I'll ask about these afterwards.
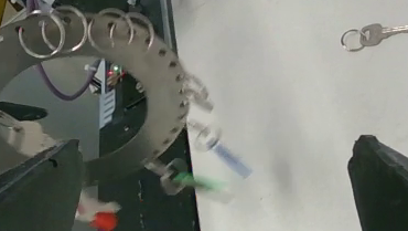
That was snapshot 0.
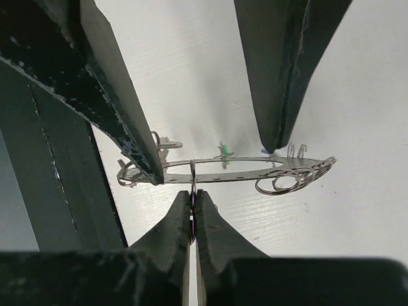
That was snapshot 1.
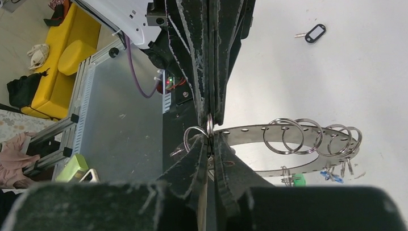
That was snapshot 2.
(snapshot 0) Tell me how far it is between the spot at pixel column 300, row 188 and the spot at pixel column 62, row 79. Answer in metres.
~0.465m
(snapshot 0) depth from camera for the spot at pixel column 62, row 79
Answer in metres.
~0.749m
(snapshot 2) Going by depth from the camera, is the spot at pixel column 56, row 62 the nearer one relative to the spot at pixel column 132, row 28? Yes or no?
no
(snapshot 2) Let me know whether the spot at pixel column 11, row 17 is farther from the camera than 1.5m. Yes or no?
yes
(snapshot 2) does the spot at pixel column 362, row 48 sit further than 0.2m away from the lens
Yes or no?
yes
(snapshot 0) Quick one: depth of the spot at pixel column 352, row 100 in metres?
~0.431m
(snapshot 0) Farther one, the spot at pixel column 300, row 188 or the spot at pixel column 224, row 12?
the spot at pixel column 224, row 12
